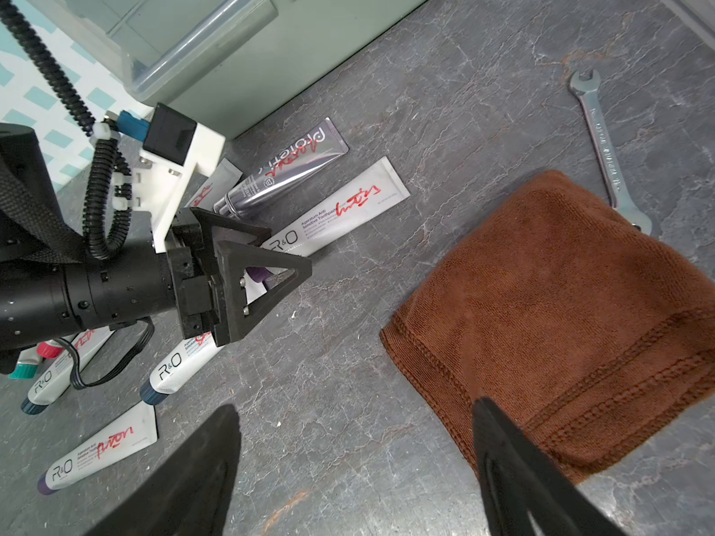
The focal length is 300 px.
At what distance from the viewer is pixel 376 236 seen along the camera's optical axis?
0.29 meters

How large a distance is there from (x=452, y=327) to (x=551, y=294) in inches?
2.75

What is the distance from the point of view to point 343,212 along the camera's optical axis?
0.967 ft

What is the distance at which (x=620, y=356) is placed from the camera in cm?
18.7

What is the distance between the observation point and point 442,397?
0.734ft

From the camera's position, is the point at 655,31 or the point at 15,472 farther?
the point at 15,472

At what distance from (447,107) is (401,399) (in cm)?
25.6

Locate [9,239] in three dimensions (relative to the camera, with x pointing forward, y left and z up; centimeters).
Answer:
(16.6, 19.7, 1.5)

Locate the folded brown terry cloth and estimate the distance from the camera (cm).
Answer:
(570, 325), 20.2 cm

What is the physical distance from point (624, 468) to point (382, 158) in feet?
0.94

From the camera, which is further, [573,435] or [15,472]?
[15,472]

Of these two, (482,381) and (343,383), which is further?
(343,383)

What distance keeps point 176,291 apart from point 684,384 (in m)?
0.31

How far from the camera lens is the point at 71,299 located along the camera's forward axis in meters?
0.20

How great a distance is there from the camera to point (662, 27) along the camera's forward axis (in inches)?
9.53

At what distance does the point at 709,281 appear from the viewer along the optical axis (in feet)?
0.56

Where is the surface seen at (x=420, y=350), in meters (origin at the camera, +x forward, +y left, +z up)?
(0.221, -0.046, -0.056)

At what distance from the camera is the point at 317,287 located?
0.30 meters
